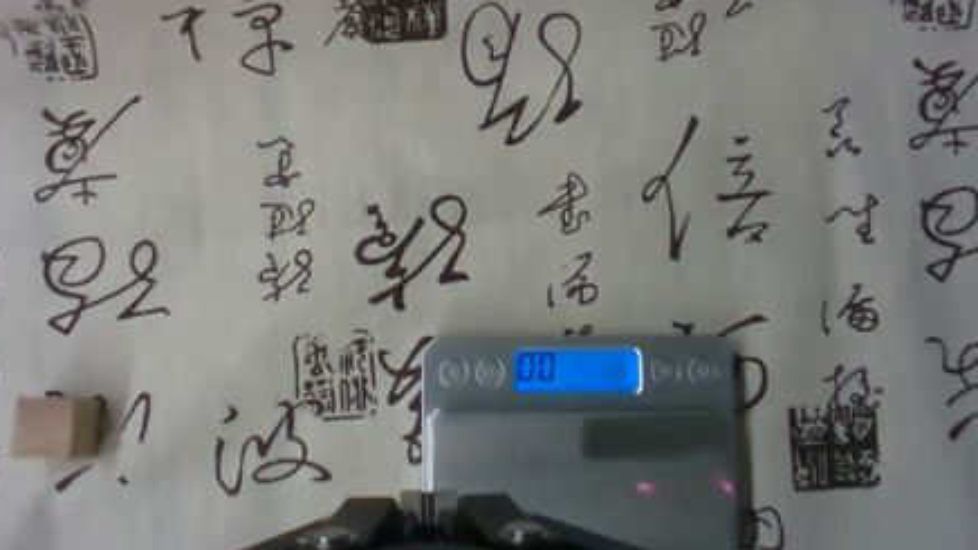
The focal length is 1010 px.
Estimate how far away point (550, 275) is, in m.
0.347
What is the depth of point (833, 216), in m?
0.350
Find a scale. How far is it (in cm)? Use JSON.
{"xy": [582, 425], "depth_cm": 33.5}
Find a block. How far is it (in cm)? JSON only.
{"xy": [59, 420], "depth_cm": 32.6}
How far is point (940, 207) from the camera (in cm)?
35.1
